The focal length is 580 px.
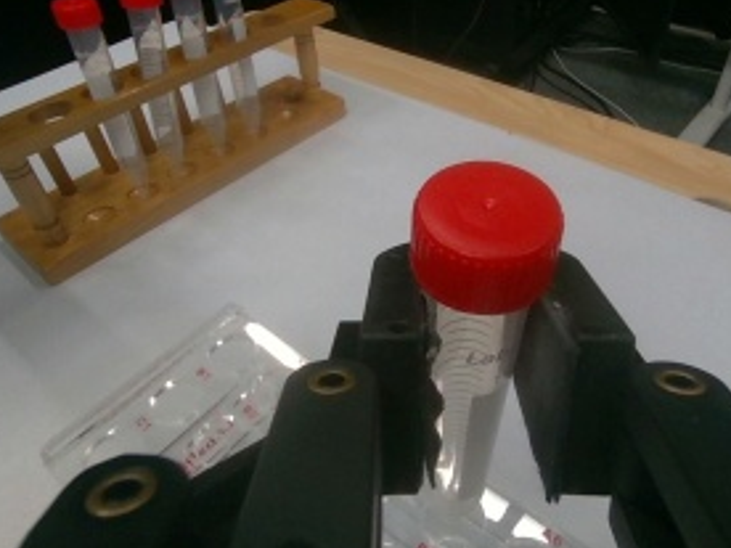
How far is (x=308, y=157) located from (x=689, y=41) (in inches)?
77.47

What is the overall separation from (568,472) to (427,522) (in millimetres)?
100

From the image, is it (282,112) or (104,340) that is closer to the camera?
(104,340)

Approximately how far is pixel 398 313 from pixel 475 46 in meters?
1.658

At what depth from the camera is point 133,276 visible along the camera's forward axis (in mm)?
346

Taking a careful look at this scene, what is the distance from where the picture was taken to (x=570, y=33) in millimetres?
1935

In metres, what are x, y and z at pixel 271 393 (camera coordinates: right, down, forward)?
(-0.031, 0.040, 0.197)

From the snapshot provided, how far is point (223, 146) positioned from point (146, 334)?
0.152m

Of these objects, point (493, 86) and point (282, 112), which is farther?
point (493, 86)

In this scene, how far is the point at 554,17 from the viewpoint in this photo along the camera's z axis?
5.829ft

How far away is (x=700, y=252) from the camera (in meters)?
0.320

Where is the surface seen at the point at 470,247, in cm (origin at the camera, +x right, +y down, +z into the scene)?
(1.2, -0.3, 6.4)

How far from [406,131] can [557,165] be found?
116mm

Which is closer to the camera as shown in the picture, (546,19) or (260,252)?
(260,252)

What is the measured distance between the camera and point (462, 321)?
0.073 metres

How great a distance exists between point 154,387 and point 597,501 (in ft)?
0.577

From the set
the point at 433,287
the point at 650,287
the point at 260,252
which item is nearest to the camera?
the point at 433,287

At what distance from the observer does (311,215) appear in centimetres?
37.1

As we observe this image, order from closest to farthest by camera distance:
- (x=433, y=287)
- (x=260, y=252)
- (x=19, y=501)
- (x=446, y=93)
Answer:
(x=433, y=287) < (x=19, y=501) < (x=260, y=252) < (x=446, y=93)

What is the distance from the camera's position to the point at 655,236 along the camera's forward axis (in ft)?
1.090

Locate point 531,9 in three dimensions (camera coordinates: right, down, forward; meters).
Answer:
(0.488, -0.781, 1.639)

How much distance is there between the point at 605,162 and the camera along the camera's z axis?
1.384ft

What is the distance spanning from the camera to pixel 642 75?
5.614 ft
